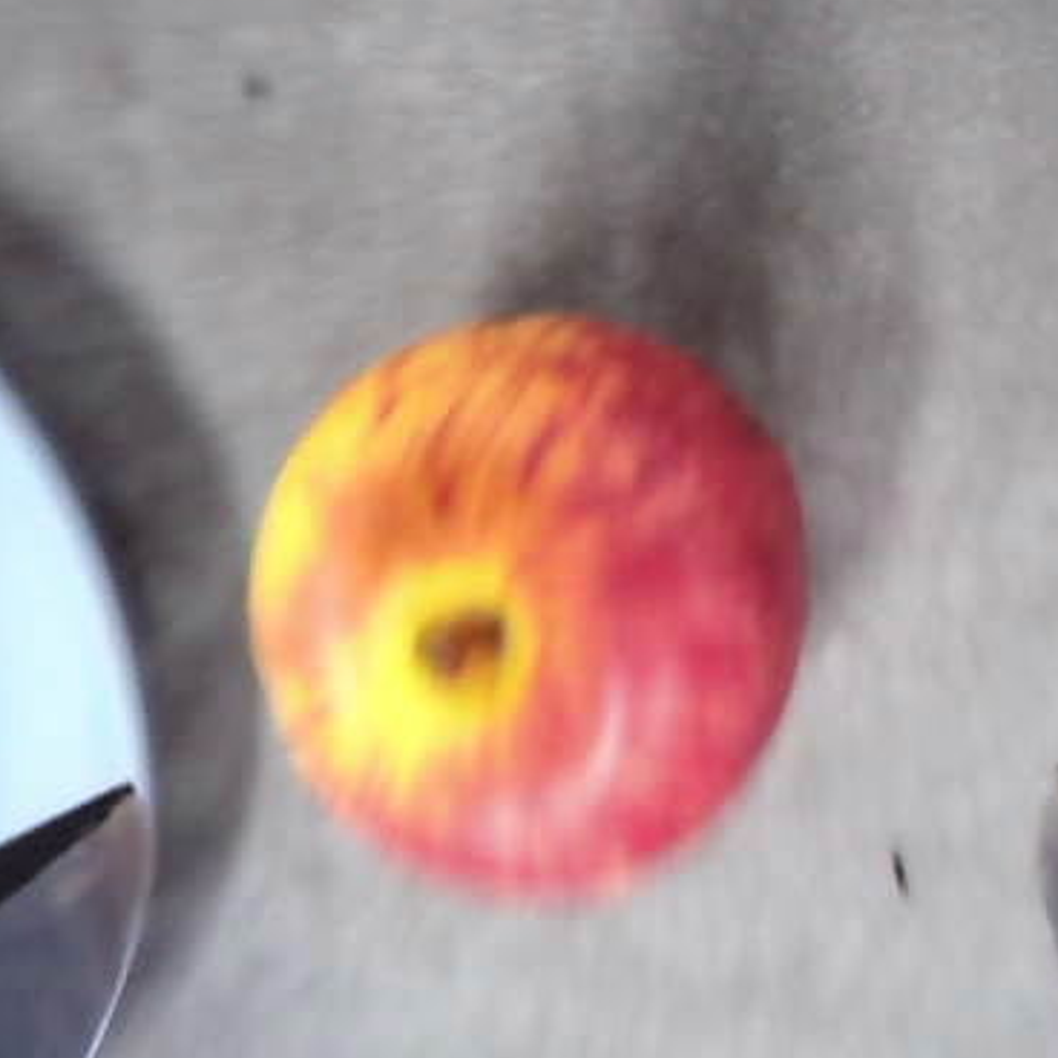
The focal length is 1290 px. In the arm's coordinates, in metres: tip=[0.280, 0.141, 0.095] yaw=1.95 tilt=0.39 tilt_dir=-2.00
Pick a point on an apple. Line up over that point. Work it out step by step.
Apple: pixel (524, 587)
Where the gripper would land: (651, 777)
Offset right in the image ≈ -0.015 m
Offset up in the image ≈ 0.022 m
Image right, in the arm's axes = (cos(yaw), sin(yaw)) = (cos(1.95), sin(1.95)) = (-0.370, 0.929)
Image up, in the arm's axes = (-sin(yaw), cos(yaw)) = (-0.929, -0.370)
Move = offset right · image right + offset up · image up = -0.015 · (-0.370, 0.929) + 0.022 · (-0.929, -0.370) = (-0.015, -0.022) m
New position = tip + move = (0.280, 0.141) + (-0.015, -0.022) = (0.265, 0.119) m
Distance to move = √((-0.015)² + (-0.022)²) = 0.027 m
Already lined up (within 0.02 m)? 0.027 ≥ 0.02, so no
